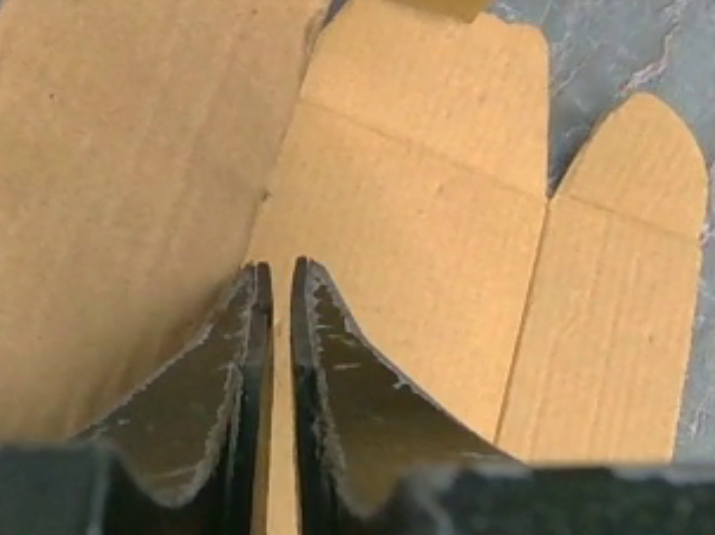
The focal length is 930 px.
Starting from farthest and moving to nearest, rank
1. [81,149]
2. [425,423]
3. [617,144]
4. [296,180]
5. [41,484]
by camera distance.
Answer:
[617,144], [296,180], [81,149], [425,423], [41,484]

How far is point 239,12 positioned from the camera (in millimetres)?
148

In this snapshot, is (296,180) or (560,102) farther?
(560,102)

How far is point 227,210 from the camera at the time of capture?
144 mm

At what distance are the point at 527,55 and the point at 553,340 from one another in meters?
0.085

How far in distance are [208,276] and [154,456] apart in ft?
0.218

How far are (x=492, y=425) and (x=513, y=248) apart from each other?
0.161ft

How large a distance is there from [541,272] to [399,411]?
0.184m

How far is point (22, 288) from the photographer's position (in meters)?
0.134

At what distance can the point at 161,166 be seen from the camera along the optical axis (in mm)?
142

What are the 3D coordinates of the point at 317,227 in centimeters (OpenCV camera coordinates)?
(-1.1, -1.1, 25.0)

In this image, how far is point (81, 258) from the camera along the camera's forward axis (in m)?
0.137

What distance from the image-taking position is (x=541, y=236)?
269 mm

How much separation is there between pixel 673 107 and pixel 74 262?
0.725ft

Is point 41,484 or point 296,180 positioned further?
point 296,180

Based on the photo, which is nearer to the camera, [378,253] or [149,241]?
[149,241]

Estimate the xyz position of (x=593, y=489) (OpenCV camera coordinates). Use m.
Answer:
(0.009, 0.008, 0.035)

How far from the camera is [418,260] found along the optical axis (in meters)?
0.257

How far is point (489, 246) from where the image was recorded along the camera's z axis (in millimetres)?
263

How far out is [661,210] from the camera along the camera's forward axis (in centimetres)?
28.5

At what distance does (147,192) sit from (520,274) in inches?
5.78

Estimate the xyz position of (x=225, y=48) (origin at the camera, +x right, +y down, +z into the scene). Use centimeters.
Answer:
(-2.2, -3.6, 14.7)

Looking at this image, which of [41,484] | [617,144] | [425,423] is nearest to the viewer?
[41,484]
